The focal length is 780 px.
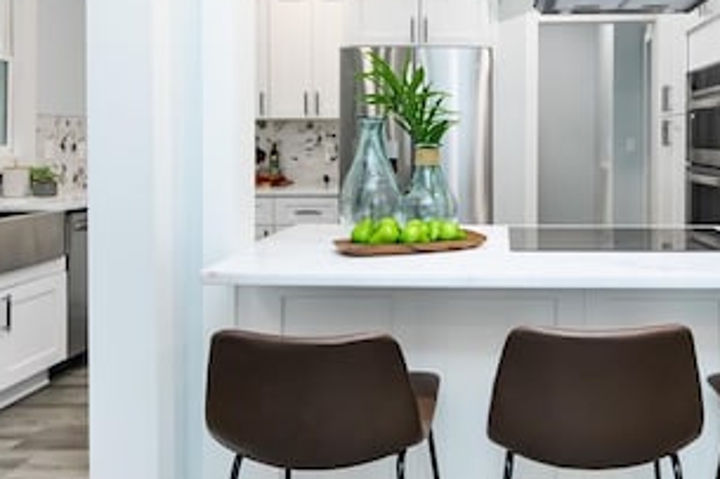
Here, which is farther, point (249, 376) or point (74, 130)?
point (74, 130)

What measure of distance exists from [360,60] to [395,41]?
284 millimetres

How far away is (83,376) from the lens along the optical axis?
14.8 feet

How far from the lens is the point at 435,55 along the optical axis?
464 centimetres

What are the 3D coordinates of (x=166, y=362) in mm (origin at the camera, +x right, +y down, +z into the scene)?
(-461, 296, 2104)

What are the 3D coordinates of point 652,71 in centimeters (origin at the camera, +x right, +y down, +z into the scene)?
(182, -104, 459)

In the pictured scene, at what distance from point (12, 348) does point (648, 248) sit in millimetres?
2982

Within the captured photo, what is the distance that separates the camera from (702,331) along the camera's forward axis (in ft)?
6.56

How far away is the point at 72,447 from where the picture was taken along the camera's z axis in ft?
11.3

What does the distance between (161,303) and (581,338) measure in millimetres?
1056

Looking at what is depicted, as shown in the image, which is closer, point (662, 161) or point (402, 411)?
point (402, 411)

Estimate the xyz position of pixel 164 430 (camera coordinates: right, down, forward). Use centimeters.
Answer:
(-46, 46, 210)

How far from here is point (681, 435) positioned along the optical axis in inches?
61.8

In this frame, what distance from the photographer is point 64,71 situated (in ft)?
17.4

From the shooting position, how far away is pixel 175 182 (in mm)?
2145

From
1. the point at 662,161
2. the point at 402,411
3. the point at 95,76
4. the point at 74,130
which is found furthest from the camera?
the point at 74,130

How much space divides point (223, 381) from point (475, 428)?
0.75 metres

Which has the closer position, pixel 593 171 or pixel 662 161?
pixel 662 161

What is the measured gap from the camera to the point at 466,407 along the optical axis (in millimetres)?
2140

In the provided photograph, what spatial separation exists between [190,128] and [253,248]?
37 cm

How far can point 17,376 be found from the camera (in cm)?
397

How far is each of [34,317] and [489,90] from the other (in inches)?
105

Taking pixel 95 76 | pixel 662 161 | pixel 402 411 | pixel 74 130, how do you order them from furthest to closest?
pixel 74 130, pixel 662 161, pixel 95 76, pixel 402 411
